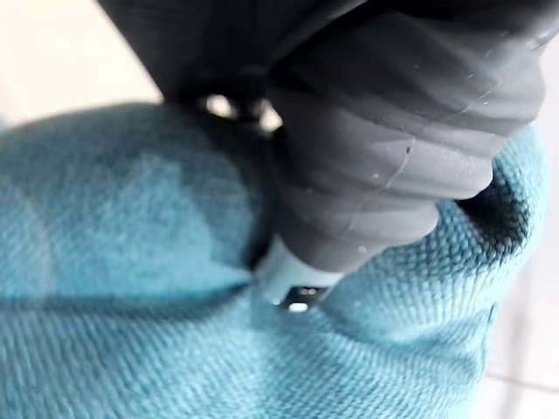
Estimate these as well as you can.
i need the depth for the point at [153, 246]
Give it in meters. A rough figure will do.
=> About 0.09 m.
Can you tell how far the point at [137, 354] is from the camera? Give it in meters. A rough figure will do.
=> Close to 0.09 m.
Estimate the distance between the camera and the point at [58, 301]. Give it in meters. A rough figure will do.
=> Its depth is about 0.09 m.
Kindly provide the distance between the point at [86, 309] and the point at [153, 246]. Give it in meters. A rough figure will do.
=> I get 0.03 m.
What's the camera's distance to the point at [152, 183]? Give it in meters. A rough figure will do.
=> Depth: 0.09 m.
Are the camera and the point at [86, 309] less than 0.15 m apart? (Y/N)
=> Y
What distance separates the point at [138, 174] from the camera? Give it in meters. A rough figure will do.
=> It's 0.09 m away.
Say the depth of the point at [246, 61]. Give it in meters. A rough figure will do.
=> About 0.09 m.
